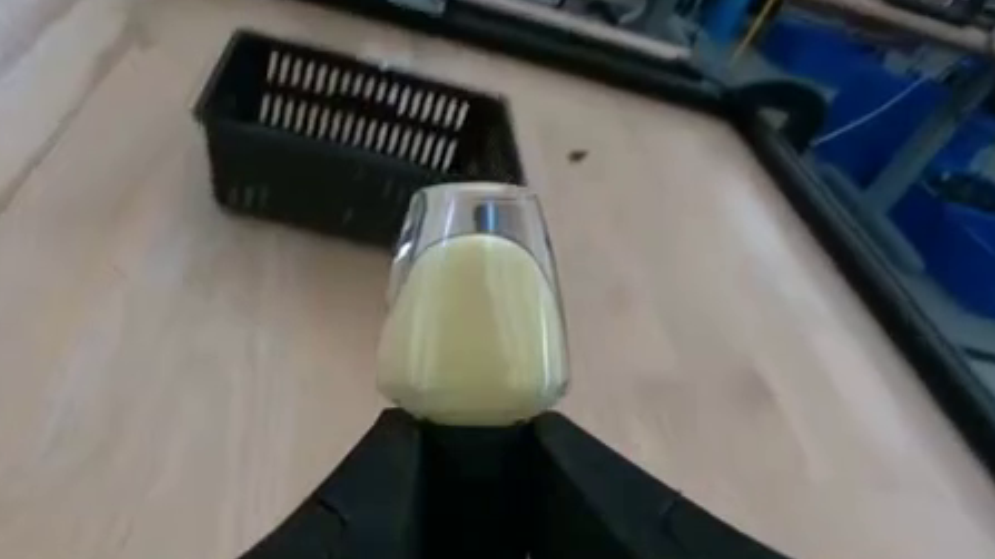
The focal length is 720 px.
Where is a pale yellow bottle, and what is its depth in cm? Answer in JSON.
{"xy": [475, 310], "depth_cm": 9.0}
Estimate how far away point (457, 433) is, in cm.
9.1
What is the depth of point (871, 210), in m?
2.78
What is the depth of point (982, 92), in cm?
237.9
